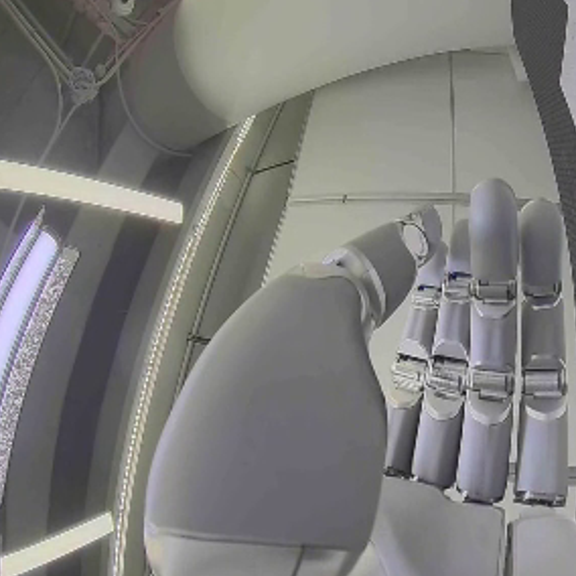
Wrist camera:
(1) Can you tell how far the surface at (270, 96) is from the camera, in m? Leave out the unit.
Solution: 1.451
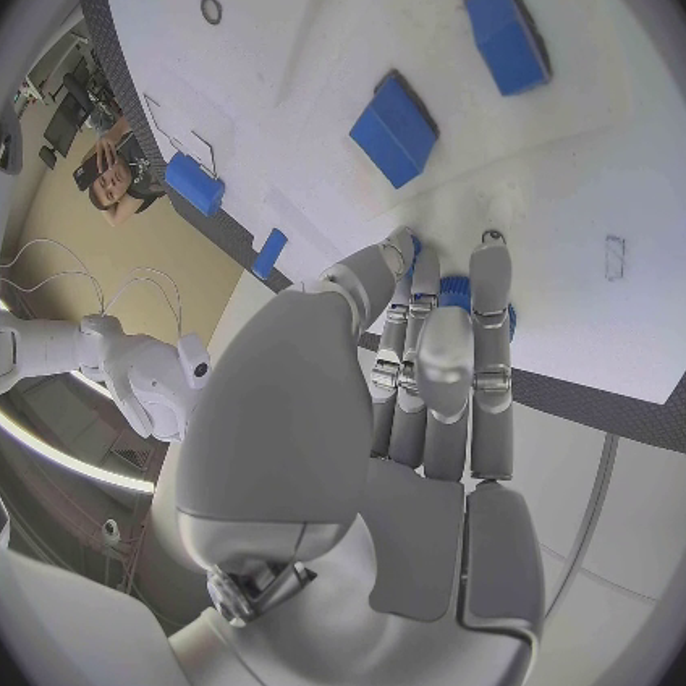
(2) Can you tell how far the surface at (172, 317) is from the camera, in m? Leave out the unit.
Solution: 1.205
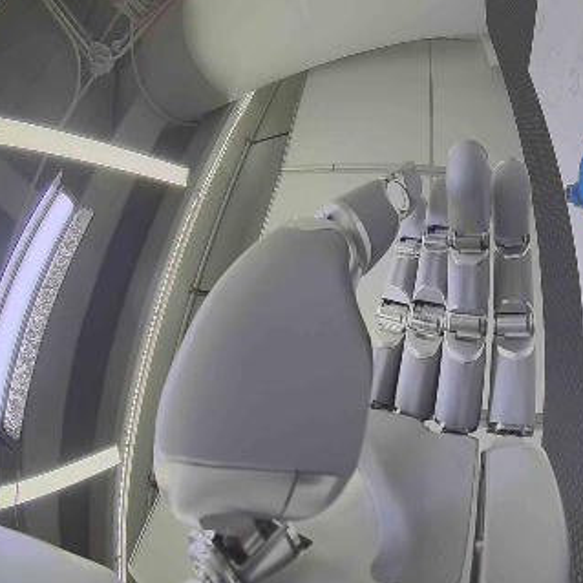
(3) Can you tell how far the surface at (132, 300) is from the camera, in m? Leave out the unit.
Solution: 1.468
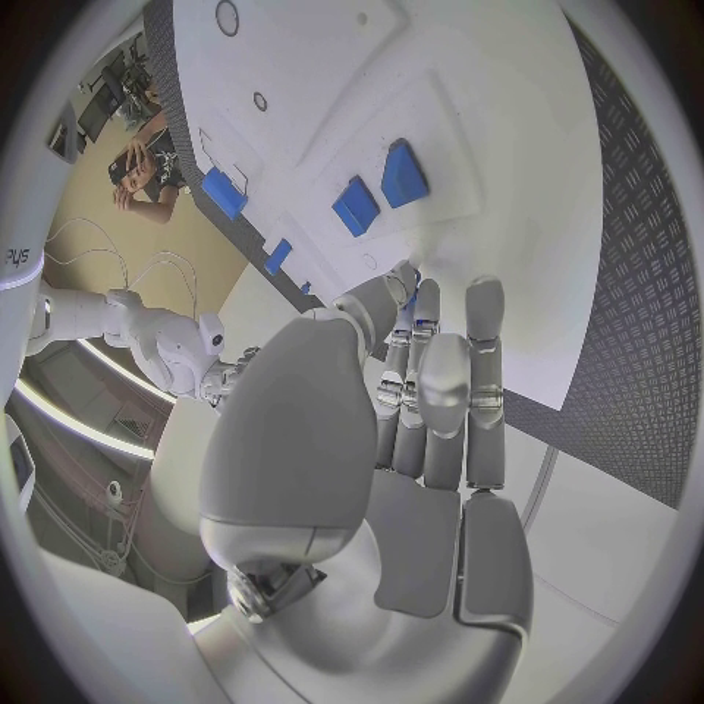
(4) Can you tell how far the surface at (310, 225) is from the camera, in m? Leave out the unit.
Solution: 0.176
